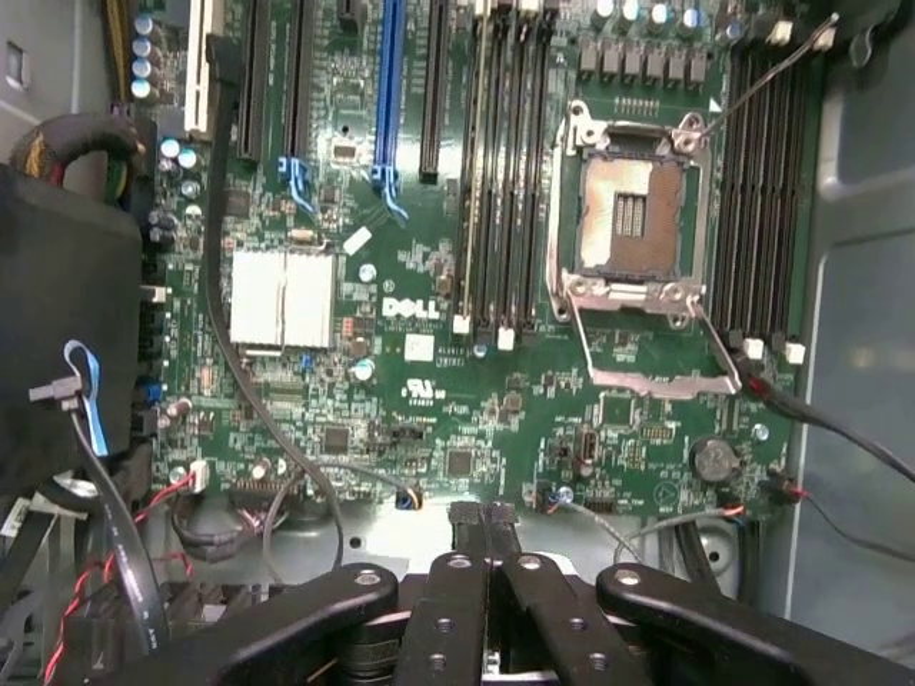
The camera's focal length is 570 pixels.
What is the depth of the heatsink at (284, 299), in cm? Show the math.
Real span ≈ 4.6 cm
Edges: (232, 297), (333, 301)
Span in the image = √((333 - 232)² + (301 - 297)²) = 101 px
Distance = focal length × real span / span in the image = 570 × 4.6 / 101 = 26.0 cm
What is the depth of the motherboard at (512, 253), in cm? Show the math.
Real span ≈ 31.1 cm
Edges: (151, 245), (806, 260)
Span in the image = √((806 - 151)² + (260 - 245)²) = 655 px
Distance = focal length × real span / span in the image = 570 × 31.1 / 655 = 27.1 cm
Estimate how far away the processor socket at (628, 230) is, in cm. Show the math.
Real span ≈ 5.7 cm
Edges: (625, 279), (634, 159)
Span in the image = √((634 - 625)² + (279 - 159)²) = 120 px
Distance = focal length × real span / span in the image = 570 × 5.7 / 120 = 27.1 cm
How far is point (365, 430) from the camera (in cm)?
26.5
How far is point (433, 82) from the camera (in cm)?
25.5
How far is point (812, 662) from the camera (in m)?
0.077
